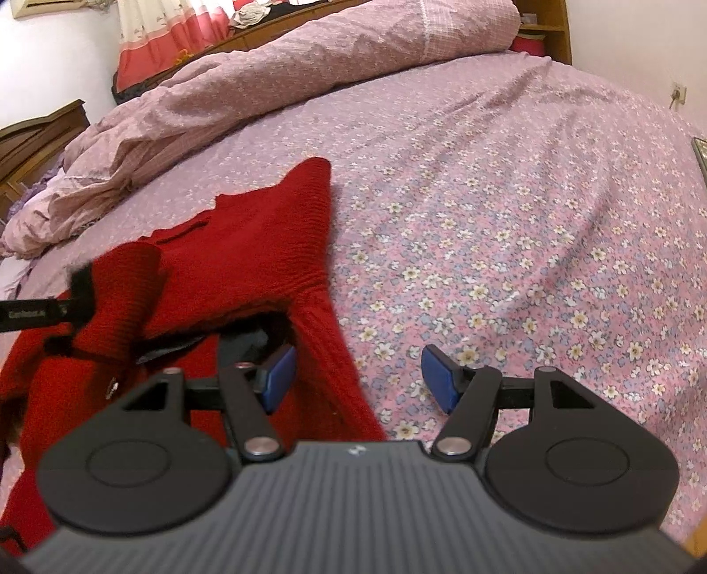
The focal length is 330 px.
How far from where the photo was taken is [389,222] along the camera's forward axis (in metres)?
0.255

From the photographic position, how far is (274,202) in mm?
275

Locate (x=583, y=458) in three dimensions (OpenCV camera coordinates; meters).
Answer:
(0.043, 0.035, 0.044)

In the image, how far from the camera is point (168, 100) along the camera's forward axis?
57.2cm

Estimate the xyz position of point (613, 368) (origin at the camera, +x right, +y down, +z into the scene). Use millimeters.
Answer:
(139, 52, 134)

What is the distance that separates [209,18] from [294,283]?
9.357ft

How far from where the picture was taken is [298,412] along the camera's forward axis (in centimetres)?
15.9

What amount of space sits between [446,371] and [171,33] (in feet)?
9.589

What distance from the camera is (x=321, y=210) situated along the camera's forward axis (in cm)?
25.4

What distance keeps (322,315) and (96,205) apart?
79.2 cm

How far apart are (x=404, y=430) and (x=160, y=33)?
2.960 m

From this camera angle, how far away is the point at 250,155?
0.496 meters

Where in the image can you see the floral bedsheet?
[508, 221]

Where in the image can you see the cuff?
(127, 287)

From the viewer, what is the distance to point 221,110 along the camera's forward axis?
1.987 feet

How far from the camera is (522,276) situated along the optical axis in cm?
18.5

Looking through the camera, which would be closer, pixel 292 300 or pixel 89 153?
pixel 292 300

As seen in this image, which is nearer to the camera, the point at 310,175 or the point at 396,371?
the point at 396,371

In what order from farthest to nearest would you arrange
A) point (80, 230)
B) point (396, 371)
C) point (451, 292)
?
point (80, 230), point (451, 292), point (396, 371)
